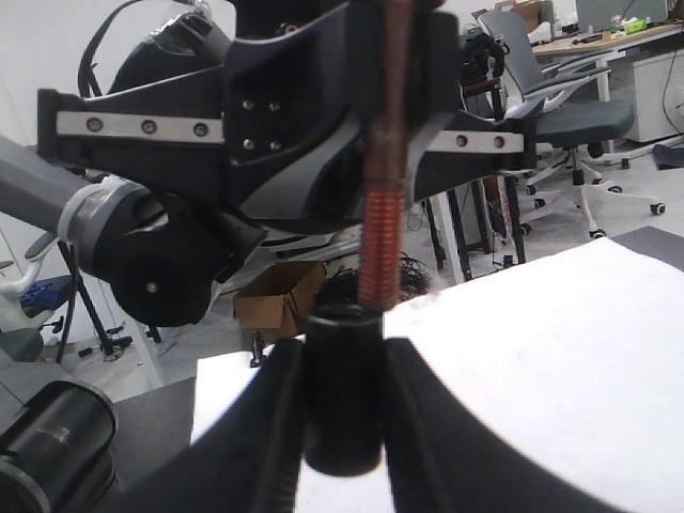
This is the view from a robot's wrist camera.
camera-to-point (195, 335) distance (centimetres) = 239
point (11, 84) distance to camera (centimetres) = 363
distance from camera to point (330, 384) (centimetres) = 11
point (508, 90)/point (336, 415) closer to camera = point (336, 415)
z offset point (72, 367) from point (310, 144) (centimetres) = 228
